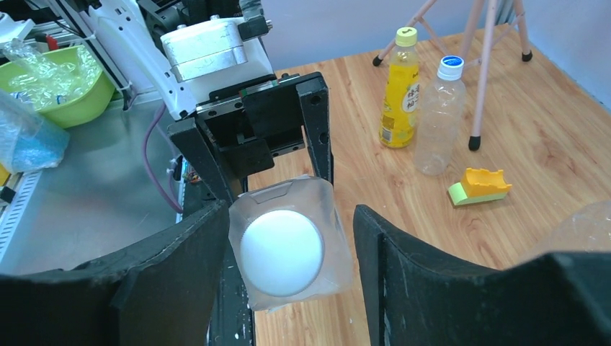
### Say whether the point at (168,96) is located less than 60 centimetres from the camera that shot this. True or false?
true

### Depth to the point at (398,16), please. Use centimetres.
77.5 centimetres

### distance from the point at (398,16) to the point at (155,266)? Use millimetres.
856 millimetres

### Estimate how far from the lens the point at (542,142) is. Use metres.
0.566 metres

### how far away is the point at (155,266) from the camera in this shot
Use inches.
3.1 inches

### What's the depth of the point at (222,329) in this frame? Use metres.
0.448 metres

